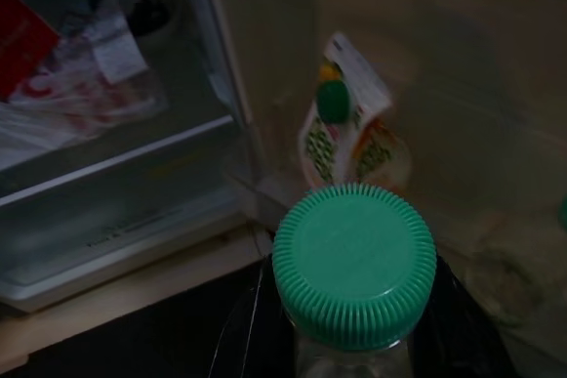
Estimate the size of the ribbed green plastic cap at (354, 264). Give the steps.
True size ≈ 3.2 cm
Edge pixels: (354, 184), (354, 350)
Apparent size = 350 − 184 = 166 px
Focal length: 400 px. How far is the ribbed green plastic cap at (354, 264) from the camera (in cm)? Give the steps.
Distance = focal length × true size / apparent size = 400 × 3.2 / 166 = 7.7 cm
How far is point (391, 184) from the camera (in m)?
0.21
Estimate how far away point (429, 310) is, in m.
0.07
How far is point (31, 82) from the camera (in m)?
0.36
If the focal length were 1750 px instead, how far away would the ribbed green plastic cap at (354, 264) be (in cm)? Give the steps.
Distance = focal length × true size / apparent size = 1750 × 3.2 / 166 = 33.7 cm
